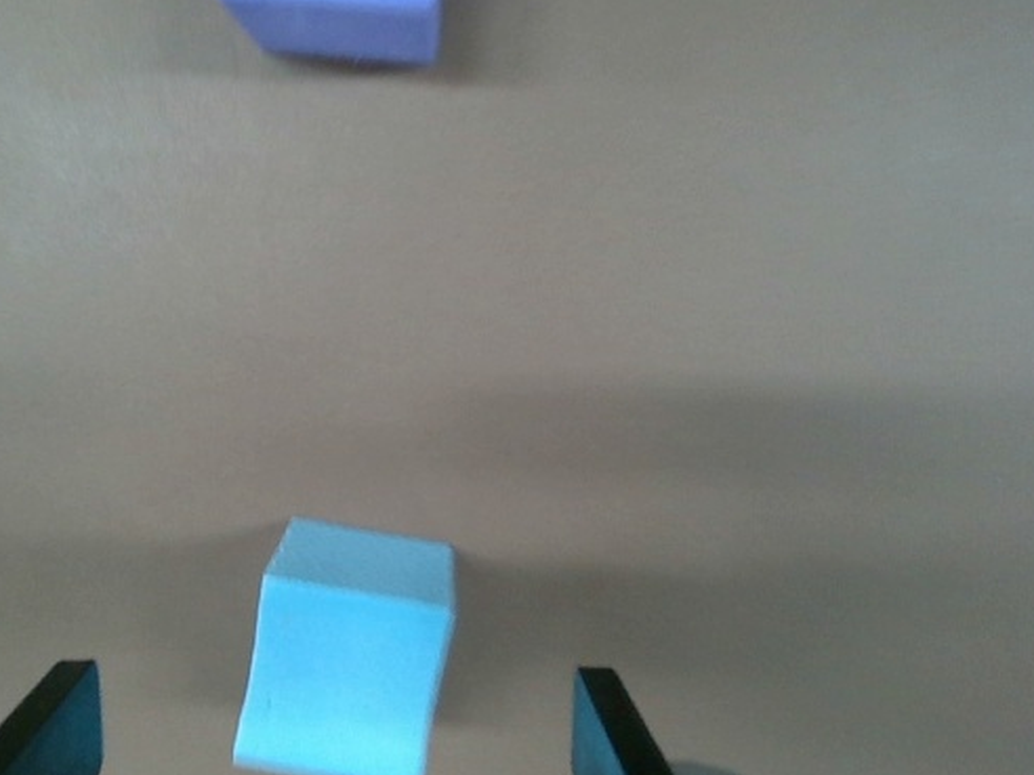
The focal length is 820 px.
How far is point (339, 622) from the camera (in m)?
0.24
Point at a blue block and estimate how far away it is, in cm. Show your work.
Pixel: (358, 601)
Opposite edges: (255, 640), (441, 673)
Size in pixels = √((441 - 255)² + (673 - 640)²) = 189 px
True size ≈ 5.7 cm
Distance = focal length · true size / size in pixels = 820 · 5.7 / 189 = 24.7 cm
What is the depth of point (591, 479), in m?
0.29
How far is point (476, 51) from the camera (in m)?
0.28
